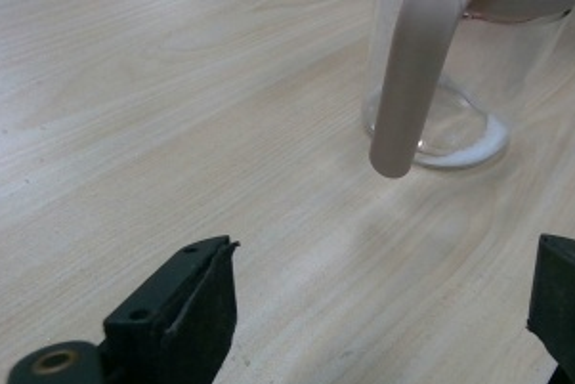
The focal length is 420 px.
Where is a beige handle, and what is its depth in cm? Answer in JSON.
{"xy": [436, 23], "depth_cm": 12.1}
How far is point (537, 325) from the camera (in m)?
0.095
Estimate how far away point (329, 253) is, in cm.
16.7
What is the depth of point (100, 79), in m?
0.215
